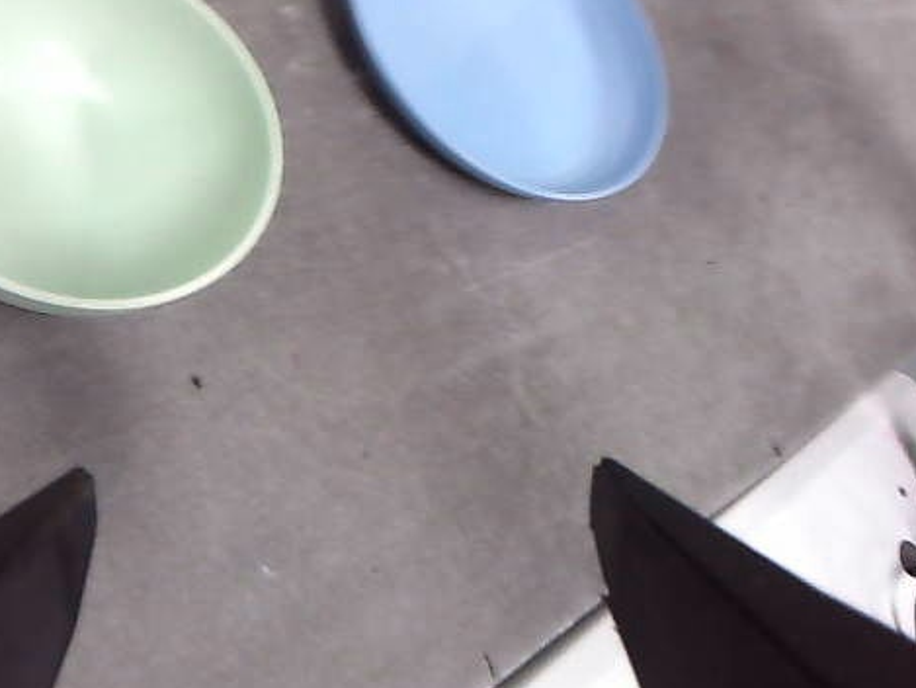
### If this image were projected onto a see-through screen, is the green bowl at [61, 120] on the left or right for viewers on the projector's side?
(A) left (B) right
(A)

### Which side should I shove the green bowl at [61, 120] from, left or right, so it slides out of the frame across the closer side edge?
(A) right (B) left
(A)

